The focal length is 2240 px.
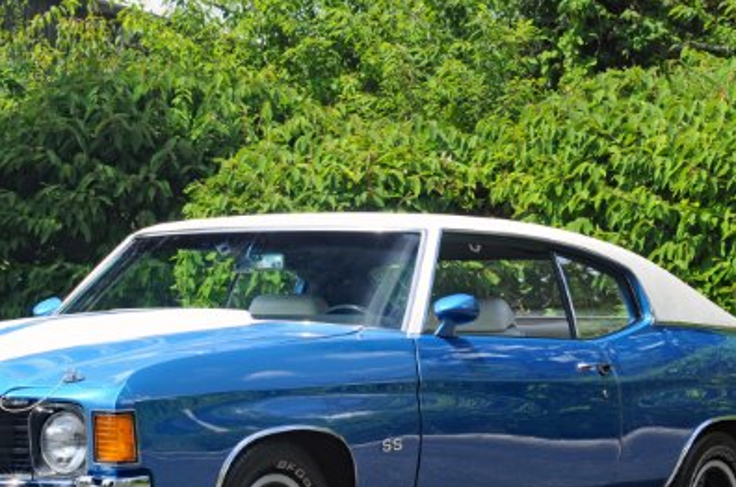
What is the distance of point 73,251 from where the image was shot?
16.3m

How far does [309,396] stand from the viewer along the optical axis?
7.98m

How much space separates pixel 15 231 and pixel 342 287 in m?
7.82

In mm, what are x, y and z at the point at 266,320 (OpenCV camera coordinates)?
(-396, 301, 8753)

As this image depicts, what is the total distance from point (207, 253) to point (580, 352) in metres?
1.61

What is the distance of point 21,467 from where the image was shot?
24.7ft

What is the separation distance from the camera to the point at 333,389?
808cm

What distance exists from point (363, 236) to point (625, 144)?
5435 millimetres

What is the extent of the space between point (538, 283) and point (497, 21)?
13.0 m

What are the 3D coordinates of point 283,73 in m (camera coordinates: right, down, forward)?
(-0.86, -1.73, 22.86)

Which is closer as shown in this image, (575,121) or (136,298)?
(136,298)

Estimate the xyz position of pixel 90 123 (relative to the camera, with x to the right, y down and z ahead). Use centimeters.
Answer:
(-204, -88, 1640)

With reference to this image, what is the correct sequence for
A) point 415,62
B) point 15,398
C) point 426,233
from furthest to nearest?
1. point 415,62
2. point 426,233
3. point 15,398

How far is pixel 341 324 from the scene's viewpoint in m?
8.67

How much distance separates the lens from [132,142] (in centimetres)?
1616

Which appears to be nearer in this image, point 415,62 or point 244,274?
point 244,274

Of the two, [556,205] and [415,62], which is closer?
[556,205]

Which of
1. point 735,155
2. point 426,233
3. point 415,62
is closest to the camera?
point 426,233

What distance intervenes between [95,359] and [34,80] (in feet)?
36.7

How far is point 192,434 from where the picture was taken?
7.54 m

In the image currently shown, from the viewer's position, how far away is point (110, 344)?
792 centimetres

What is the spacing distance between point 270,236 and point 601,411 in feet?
5.10

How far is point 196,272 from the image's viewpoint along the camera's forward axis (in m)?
9.47
